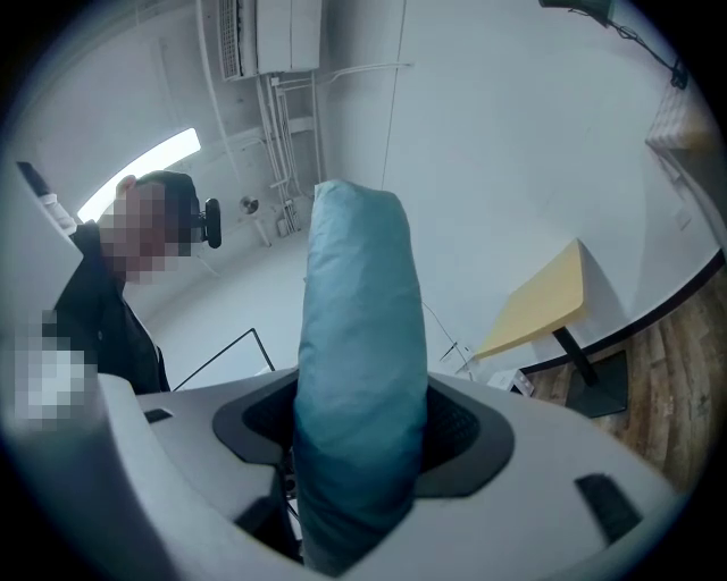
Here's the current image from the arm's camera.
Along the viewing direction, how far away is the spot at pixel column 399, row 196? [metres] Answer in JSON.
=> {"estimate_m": 1.38}
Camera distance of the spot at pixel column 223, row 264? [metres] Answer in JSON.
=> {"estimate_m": 1.83}
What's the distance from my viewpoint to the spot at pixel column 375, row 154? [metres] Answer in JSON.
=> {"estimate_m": 1.28}
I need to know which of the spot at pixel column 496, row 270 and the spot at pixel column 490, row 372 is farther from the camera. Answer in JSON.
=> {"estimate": "spot at pixel column 490, row 372"}
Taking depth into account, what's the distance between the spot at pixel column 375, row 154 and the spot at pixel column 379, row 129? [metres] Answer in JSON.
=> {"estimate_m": 0.23}
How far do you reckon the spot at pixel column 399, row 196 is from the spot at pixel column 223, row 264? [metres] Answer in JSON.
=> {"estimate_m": 2.22}
